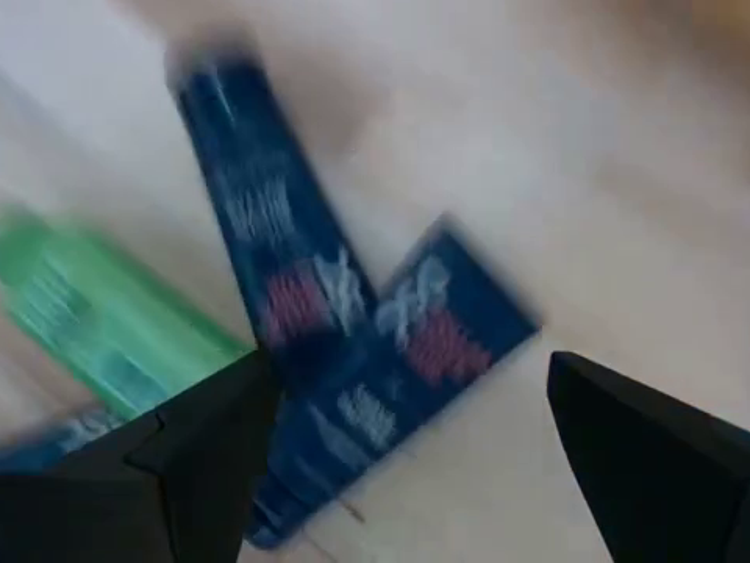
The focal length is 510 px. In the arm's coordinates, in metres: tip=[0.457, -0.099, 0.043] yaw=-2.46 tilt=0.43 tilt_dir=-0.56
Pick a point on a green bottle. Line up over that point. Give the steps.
Green bottle: at (139, 344)
Going straight down, the gripper lands at: (424, 355)
Error right in the image ≈ -0.080 m
Error up in the image ≈ 0.003 m
Image right, in the arm's axes = (cos(yaw), sin(yaw)) = (cos(-2.46), sin(-2.46)) = (-0.777, -0.630)
Image up, in the arm's axes = (-sin(yaw), cos(yaw)) = (0.630, -0.777)
Move = error right * image right + error up * image up = -0.080 * (-0.777, -0.630) + 0.003 * (0.630, -0.777) = (0.064, 0.048) m
New position = tip + move = (0.457, -0.099) + (0.064, 0.048) = (0.521, -0.051) m
Distance to move = sqrt(0.064^2 + 0.048^2) = 0.080 m
Lined up already (within 0.02 m)? 0.080 >= 0.02, so no
